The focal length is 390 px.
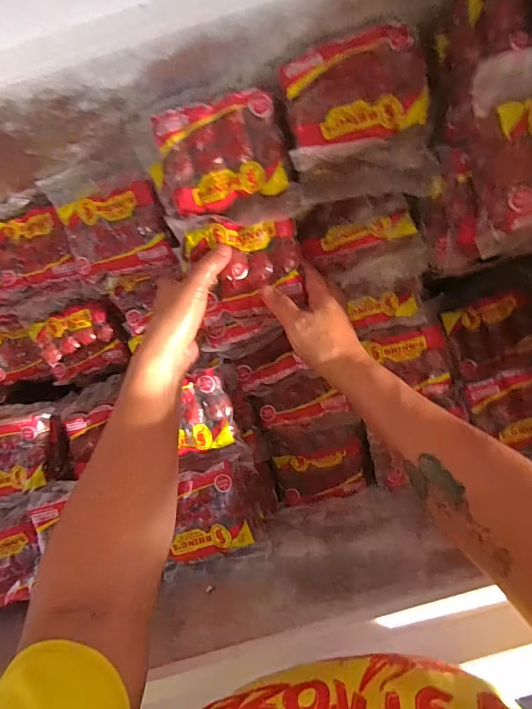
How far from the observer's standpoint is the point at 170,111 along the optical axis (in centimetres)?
38.1

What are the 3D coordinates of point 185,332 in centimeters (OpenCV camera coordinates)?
(-7.4, -2.0, 36.3)

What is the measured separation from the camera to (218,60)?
35.1cm

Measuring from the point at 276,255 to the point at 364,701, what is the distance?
35.0 cm

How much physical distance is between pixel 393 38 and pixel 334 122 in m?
0.08

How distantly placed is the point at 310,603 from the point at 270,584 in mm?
57

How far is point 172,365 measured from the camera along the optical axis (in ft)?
1.16

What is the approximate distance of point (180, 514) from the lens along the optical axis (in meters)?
0.48

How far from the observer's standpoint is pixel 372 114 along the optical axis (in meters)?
0.36

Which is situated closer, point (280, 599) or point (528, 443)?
point (280, 599)

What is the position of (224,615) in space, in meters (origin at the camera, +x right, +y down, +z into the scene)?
(-0.042, 0.264, 0.399)

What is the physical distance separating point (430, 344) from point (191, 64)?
40.0 centimetres

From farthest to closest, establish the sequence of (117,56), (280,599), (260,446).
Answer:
(260,446)
(280,599)
(117,56)

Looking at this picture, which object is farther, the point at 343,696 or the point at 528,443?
the point at 528,443

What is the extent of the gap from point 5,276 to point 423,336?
0.56 metres

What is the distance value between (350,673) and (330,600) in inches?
5.48

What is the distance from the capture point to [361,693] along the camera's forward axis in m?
0.23

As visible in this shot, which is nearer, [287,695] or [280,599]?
[287,695]

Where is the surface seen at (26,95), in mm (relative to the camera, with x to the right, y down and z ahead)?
(-202, -219, 334)

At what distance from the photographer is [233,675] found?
1.076 ft

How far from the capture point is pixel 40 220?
1.673ft

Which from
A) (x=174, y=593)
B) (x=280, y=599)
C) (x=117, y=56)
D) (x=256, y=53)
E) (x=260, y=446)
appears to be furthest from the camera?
(x=260, y=446)

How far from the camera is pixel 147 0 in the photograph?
0.957 ft
